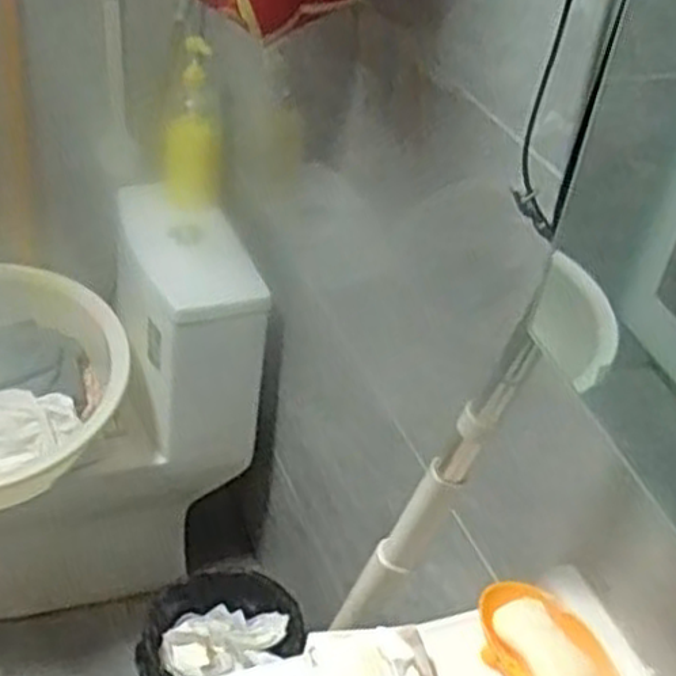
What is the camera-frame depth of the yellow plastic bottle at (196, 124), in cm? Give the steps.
Edge pixels: (192, 35), (191, 213)
True size across the line of sight ≈ 29.0 cm
Apparent size = sqrt((192 - 191)^2 + (213 - 35)^2) = 178 px
Focal length ≈ 940 px
Depth = focal length * true size / apparent size = 940 * 29.0 / 178 = 153.1 cm
